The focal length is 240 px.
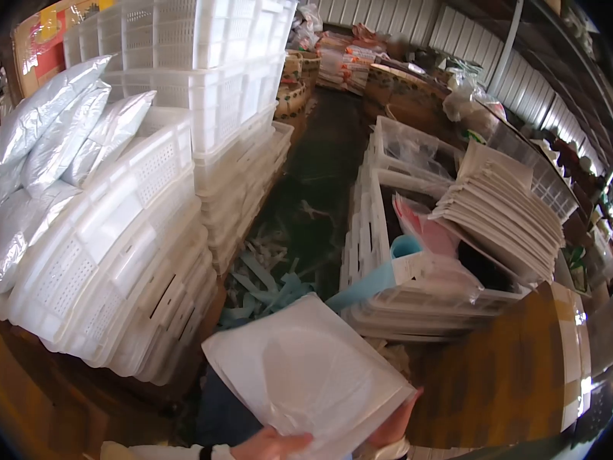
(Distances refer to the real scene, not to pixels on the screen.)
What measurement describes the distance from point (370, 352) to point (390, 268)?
0.163 metres

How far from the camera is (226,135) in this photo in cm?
46.2

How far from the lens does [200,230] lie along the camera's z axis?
51.7cm

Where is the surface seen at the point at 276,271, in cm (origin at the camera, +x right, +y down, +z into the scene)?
(-12.7, 17.5, 99.1)

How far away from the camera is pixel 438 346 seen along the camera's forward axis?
0.586 m

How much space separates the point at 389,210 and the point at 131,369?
0.716 meters

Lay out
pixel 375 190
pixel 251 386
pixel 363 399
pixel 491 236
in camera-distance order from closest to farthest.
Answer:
1. pixel 363 399
2. pixel 251 386
3. pixel 491 236
4. pixel 375 190

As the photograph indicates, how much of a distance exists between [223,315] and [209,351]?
1.598 feet

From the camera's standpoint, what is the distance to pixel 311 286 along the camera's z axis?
954 mm

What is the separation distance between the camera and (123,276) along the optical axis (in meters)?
0.270

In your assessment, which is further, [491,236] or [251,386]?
[491,236]

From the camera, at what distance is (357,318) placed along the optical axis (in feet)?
1.893

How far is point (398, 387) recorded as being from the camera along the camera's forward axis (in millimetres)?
265

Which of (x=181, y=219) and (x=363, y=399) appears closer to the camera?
(x=363, y=399)

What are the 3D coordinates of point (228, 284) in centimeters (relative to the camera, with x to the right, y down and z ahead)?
(-31.6, 22.2, 91.0)

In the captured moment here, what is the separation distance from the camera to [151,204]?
0.306m

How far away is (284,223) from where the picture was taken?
121.1 cm

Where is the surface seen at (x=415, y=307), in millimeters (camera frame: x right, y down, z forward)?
(261, 183, 499)

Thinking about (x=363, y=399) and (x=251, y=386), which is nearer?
(x=363, y=399)

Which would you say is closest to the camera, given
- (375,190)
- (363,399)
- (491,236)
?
(363,399)

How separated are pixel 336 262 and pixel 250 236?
42.2cm

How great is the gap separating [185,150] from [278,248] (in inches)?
30.45

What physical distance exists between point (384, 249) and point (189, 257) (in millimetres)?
433
